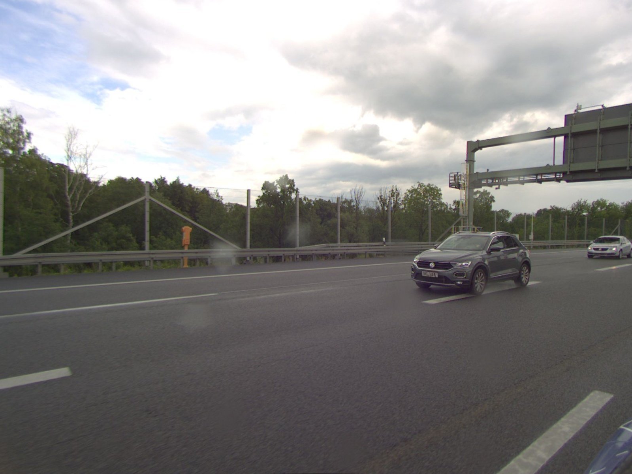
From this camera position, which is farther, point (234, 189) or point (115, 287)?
point (234, 189)

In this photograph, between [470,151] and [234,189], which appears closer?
[234,189]

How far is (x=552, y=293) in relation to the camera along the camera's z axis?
9.70 metres

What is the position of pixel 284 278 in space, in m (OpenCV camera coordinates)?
(-1.00, 1.27, 12.48)

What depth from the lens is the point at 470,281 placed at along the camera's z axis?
9.59m

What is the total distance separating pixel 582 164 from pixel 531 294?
27643 mm

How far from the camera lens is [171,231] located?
6429 centimetres

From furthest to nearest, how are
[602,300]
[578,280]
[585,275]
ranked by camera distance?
1. [585,275]
2. [578,280]
3. [602,300]

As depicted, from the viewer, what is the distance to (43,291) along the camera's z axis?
9762 millimetres

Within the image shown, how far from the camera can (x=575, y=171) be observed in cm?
3191

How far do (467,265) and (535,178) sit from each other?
30185mm

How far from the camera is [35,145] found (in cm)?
4549

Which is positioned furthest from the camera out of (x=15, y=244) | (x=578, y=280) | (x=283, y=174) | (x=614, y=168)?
(x=283, y=174)

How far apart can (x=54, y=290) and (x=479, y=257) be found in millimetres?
10544

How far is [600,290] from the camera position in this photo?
1027 centimetres

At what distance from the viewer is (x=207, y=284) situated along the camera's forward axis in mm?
11104

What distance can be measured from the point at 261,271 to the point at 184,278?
337cm

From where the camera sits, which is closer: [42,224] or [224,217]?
[42,224]

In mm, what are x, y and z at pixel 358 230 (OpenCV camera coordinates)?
(6639, -901, 60779)

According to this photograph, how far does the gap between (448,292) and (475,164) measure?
106ft

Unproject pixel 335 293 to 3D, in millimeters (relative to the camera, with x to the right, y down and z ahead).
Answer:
(454, 1287, 9287)

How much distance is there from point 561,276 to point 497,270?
4559 mm

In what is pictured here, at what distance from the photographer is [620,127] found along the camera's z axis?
2990 centimetres
